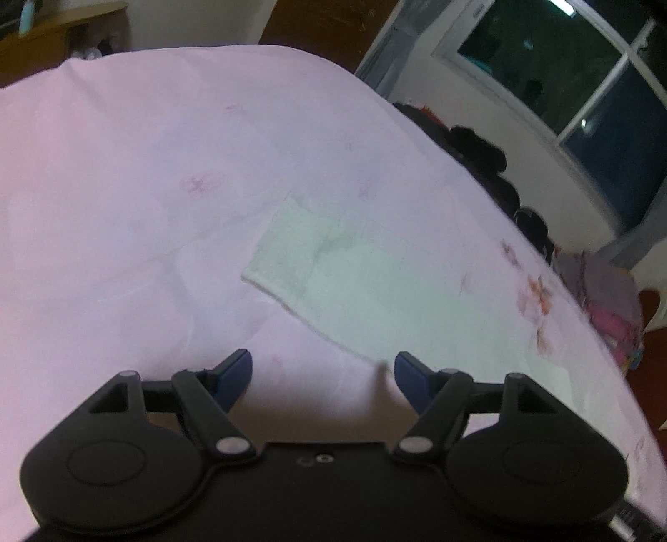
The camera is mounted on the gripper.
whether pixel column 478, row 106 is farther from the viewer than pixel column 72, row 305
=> Yes
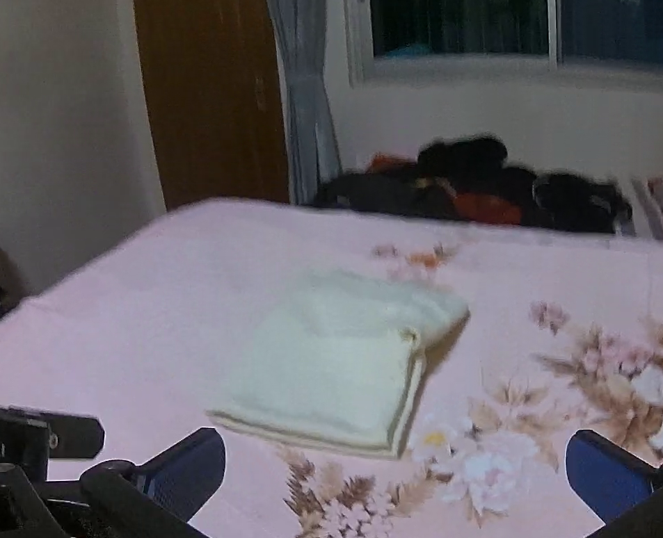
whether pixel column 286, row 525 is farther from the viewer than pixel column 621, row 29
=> No
